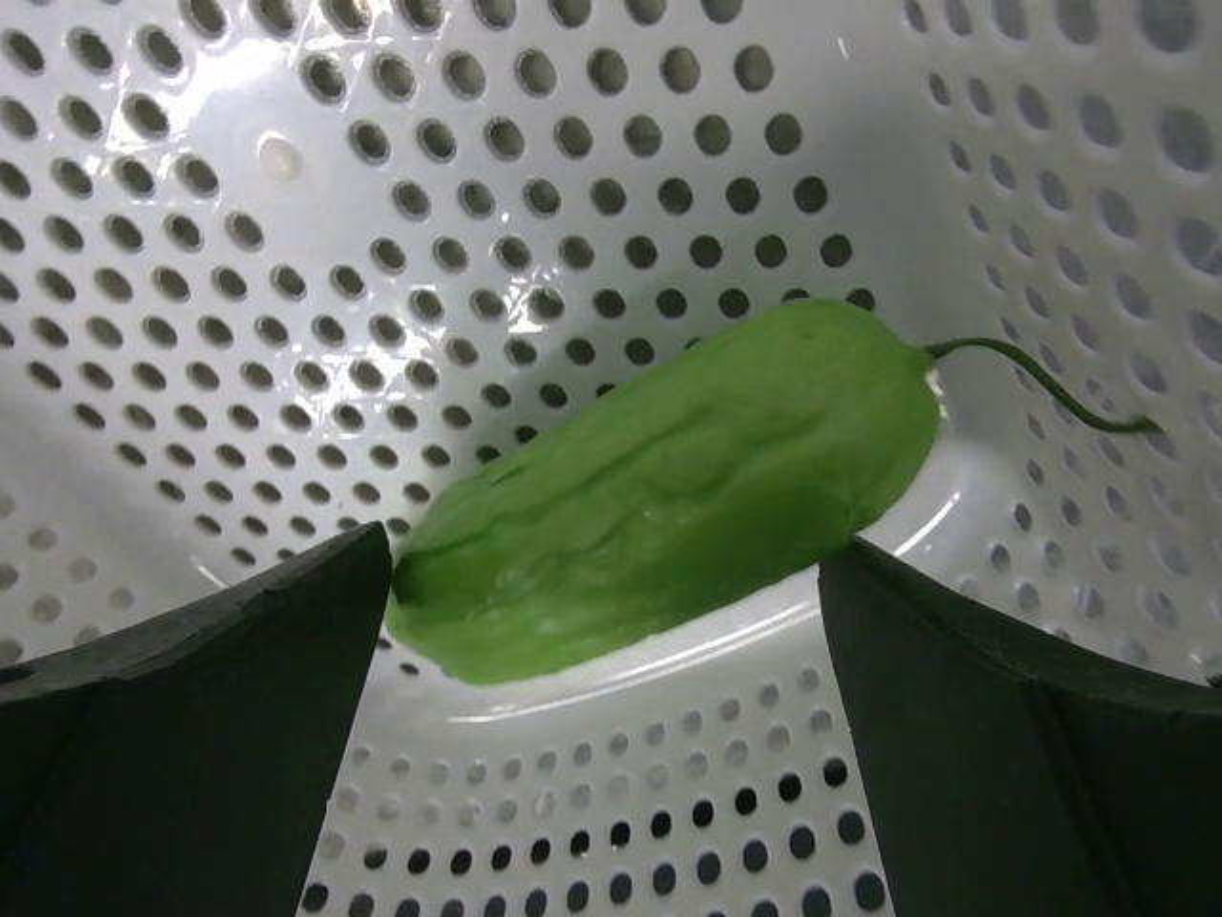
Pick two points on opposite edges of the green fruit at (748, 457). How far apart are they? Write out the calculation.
Real size ≈ 12.1 cm
Edges: (408, 643), (960, 342)
Size in the image = √((960 − 408)² + (643 − 342)²) = 629 px
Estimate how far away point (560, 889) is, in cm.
18.4
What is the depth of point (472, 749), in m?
0.216
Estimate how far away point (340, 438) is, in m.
0.169
